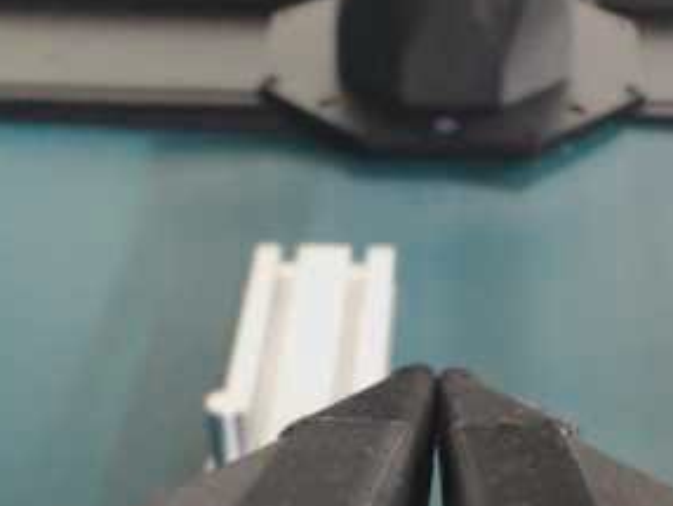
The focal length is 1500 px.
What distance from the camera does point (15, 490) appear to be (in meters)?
0.589

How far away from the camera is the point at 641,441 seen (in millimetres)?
595

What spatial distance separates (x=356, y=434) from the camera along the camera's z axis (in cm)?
13.5

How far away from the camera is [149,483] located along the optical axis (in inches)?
23.04

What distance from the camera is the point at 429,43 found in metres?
0.780

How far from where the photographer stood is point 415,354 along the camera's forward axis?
0.667 m
